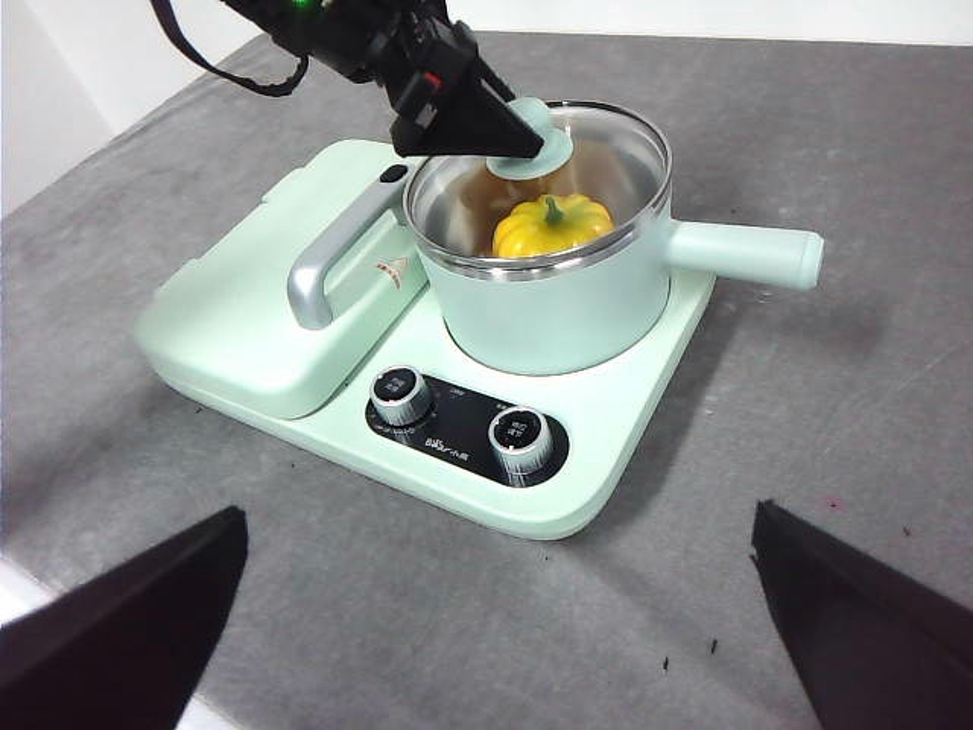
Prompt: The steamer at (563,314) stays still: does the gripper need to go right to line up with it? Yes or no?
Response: Yes.

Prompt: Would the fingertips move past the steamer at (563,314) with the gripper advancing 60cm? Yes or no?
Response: Yes.

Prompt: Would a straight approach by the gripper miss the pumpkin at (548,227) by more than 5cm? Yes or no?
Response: No.

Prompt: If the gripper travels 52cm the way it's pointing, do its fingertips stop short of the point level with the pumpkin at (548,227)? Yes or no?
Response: No.

